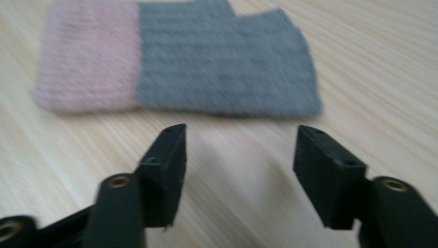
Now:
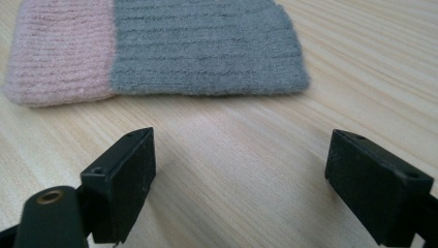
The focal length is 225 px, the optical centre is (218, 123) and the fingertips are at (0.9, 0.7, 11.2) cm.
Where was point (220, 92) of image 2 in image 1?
[239, 112]
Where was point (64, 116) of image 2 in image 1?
[88, 124]
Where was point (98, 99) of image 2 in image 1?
[122, 111]
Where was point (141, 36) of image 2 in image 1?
[165, 51]
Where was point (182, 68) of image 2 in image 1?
[203, 86]
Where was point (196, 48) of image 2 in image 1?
[217, 66]
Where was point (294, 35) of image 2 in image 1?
[310, 60]
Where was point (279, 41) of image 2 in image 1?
[295, 65]
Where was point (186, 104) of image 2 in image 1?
[205, 121]
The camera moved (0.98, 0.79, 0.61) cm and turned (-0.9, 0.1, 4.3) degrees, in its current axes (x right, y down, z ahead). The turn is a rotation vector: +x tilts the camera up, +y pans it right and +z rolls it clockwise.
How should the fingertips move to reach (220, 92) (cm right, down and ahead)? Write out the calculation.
Match in image 1: (239, 112)
Lens distortion: small
Without the rotation = (239, 112) rotated by (0.9, -0.1, -4.3) degrees = (238, 107)
Shift in x = 238 - 220 = 18 px
Pixels from centre = 238 - 218 = 20 px
Depth = (focal length * move right - pixels from centre * move ahead) / shift = (225 * 0.98 - 20 * 0.61) / 18 = (220.5 - 12.2) / 18 = 208.3 / 18 = 11.6 cm
Right of the camera = (x - centre x) * depth / focal length = (220 - 218) * 11.6 / 225 = 0.1 cm
Down from the camera = (y - centre y) * depth / focal length = (92 - 123) * 11.6 / 225 = -1.6 cm
From the fingertips = (right, down, depth) - fingertips = (0.1, -1.6, 11.6) - (0.9, 0.7, 11.2) = (-0.8, -2.3, 0.4) cm
If I closed now, would that point be between the fingertips? no
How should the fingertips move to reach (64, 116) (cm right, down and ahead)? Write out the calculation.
Match in image 1: (88, 124)
Lens distortion: small
Without the rotation = (88, 124) rotated by (0.9, -0.1, -4.3) degrees = (88, 130)
Shift in x = 88 - 64 = 24 px
Pixels from centre = 88 - 218 = -130 px
Depth = (focal length * move right - pixels from centre * move ahead) / shift = (225 * 0.98 - (-130) * 0.61) / 24 = (220.5 - (-79.3)) / 24 = 299.8 / 24 = 12.5 cm
Right of the camera = (x - centre x) * depth / focal length = (64 - 218) * 12.5 / 225 = -8.6 cm
Down from the camera = (y - centre y) * depth / focal length = (116 - 123) * 12.5 / 225 = -0.4 cm
From the fingertips = (right, down, depth) - fingertips = (-8.6, -0.4, 12.5) - (0.9, 0.7, 11.2) = (-9.5, -1.1, 1.3) cm
If I closed now, would that point be between the fingertips? no
